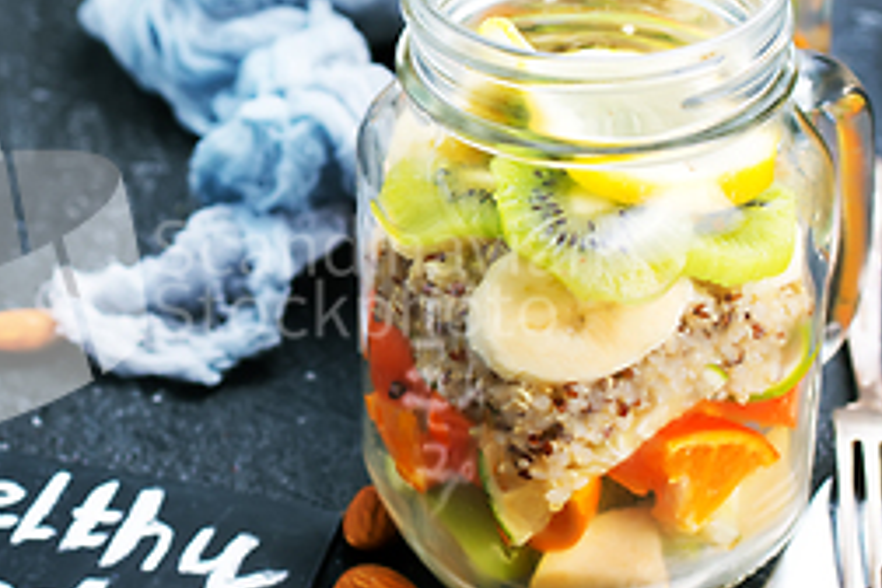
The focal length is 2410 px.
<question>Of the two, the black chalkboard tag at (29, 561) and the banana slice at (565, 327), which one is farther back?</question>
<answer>black chalkboard tag</answer>
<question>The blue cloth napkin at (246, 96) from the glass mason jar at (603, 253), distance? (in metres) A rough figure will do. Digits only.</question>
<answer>0.18</answer>
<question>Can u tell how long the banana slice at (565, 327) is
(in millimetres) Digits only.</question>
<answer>35</answer>
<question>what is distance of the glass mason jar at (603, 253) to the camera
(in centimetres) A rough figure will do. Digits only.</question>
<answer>40</answer>
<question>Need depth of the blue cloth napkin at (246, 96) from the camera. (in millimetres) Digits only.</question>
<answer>565</answer>
